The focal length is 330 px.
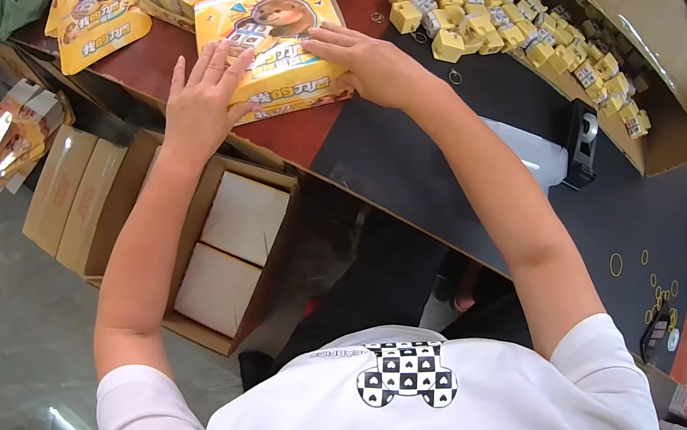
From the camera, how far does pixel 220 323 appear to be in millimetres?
777

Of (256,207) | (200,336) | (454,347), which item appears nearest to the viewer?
(454,347)

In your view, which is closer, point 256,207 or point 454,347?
point 454,347

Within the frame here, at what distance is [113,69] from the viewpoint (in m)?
0.47

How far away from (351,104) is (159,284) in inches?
14.76

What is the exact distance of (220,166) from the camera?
830 mm

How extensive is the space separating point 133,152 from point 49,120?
71.9cm

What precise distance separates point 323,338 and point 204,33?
539mm

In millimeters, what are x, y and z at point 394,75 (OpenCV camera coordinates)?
(58, -147, 328)

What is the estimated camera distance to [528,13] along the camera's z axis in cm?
53.7

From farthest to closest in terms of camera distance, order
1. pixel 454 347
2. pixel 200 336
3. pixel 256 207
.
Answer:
pixel 256 207, pixel 200 336, pixel 454 347

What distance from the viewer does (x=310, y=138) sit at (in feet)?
1.59

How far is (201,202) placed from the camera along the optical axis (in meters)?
0.80

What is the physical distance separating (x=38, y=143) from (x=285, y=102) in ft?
4.10

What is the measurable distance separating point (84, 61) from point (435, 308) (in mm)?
1302

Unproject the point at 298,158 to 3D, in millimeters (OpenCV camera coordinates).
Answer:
(-66, -82, 477)

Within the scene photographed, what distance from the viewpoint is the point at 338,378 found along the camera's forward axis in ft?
0.79

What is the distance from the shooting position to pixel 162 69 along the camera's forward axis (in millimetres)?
471

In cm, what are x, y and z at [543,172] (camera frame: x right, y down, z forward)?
(31.9, -6.4, 44.8)

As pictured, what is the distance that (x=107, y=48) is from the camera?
47.1 cm

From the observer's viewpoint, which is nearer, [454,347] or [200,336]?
[454,347]

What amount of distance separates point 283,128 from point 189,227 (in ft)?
1.51
